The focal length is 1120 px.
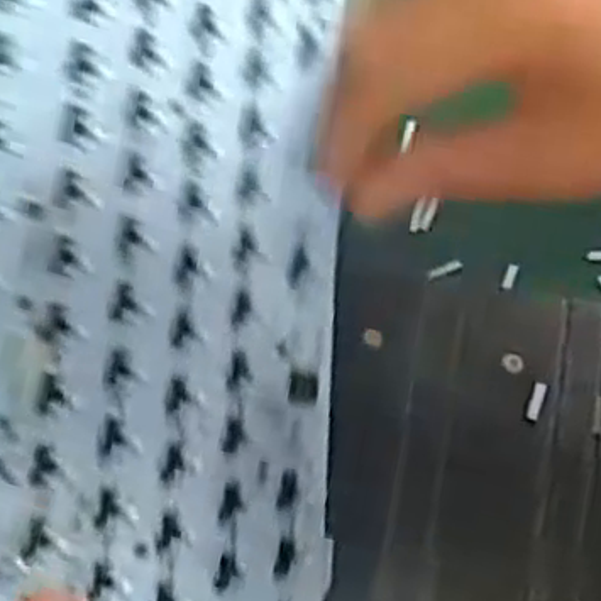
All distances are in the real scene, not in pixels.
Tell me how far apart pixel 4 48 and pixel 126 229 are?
59mm

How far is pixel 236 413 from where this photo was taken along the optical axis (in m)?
0.322

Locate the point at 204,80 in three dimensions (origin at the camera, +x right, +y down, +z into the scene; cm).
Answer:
(-2.9, -6.6, 33.7)

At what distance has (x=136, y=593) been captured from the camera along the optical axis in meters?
0.295

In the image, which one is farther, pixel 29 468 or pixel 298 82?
pixel 298 82

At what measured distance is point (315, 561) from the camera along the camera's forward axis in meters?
0.325

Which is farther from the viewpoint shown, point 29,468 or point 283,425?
point 283,425

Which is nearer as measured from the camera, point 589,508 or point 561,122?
point 561,122

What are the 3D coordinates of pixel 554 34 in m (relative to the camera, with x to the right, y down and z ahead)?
(0.055, -0.058, 0.250)

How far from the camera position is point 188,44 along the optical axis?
336 millimetres

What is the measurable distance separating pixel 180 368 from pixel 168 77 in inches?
3.41

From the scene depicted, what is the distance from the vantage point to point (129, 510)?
11.75 inches

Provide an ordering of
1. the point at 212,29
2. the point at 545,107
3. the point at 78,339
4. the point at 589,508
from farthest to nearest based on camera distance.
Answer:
the point at 589,508, the point at 212,29, the point at 78,339, the point at 545,107

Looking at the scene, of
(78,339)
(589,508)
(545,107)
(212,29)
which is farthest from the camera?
(589,508)

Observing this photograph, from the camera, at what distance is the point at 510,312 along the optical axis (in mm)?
441

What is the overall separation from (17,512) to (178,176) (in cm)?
10.7

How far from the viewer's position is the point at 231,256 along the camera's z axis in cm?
33.1

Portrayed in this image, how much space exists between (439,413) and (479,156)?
0.174 metres

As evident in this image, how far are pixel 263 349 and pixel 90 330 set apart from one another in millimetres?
55

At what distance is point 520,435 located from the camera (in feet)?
1.391

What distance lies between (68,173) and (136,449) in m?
0.078

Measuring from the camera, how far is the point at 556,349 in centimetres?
43.6

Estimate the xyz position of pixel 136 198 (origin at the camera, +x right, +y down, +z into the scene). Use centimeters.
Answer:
(-4.7, -2.9, 31.7)
